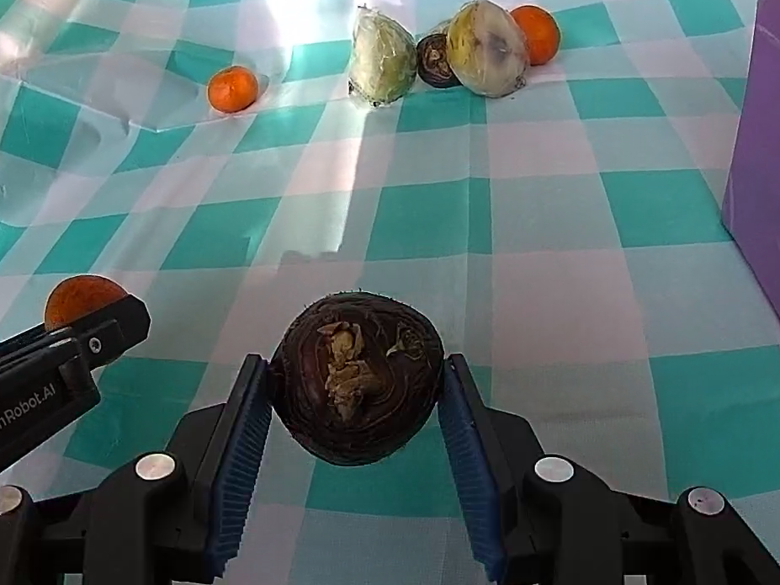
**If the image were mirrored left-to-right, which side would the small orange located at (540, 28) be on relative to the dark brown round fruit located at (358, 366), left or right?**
left

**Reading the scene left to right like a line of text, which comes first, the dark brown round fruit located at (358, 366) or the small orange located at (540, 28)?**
the dark brown round fruit

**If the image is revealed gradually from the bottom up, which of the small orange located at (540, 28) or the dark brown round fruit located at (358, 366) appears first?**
the dark brown round fruit

